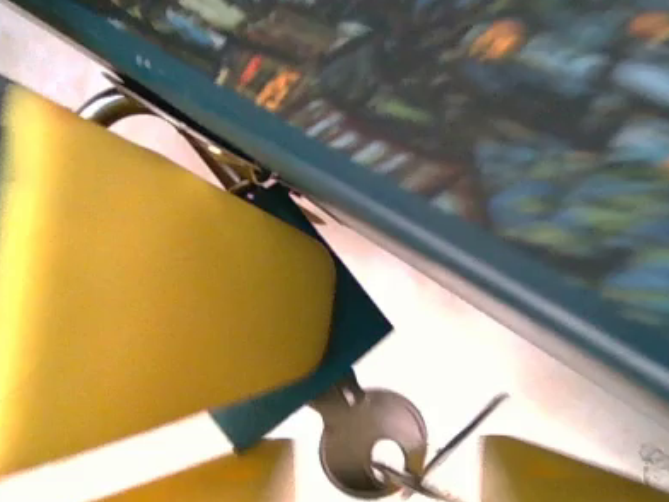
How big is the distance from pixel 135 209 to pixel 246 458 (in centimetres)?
3.6

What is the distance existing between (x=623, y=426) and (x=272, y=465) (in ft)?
0.266

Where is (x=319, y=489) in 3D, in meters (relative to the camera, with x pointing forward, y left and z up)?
(0.171, 0.003, -0.059)

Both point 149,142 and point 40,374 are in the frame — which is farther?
point 149,142

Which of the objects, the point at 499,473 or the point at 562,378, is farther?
the point at 562,378

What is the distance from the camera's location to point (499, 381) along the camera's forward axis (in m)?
0.147

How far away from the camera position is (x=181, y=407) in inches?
2.73

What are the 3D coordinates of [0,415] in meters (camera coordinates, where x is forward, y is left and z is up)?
(0.060, 0.028, -0.014)

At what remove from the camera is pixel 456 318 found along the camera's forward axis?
15.4 cm

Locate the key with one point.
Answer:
[347, 414]

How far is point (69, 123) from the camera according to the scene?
6.2cm

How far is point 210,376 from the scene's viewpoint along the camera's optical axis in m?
0.071

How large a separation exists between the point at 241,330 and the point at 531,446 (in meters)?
0.041

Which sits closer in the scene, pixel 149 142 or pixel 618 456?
pixel 618 456

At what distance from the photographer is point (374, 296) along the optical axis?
16.7cm

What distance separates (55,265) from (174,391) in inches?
0.68

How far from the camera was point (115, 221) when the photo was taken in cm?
6.4

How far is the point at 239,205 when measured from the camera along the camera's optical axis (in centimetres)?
7.2
